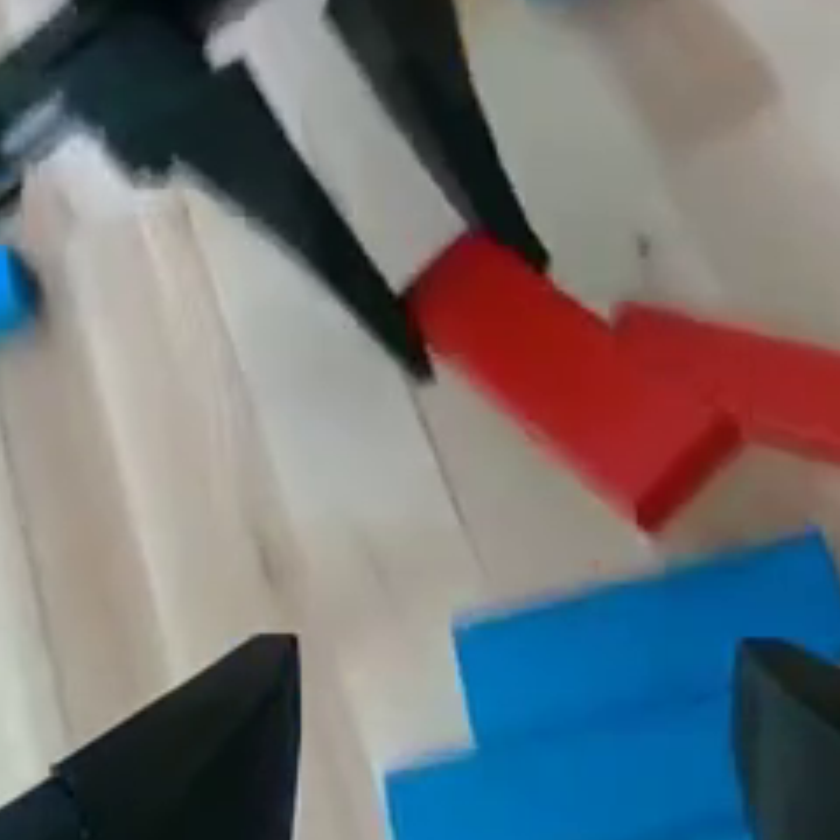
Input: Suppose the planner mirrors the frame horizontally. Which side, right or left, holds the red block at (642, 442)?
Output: left
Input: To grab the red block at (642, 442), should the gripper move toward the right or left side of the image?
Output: right
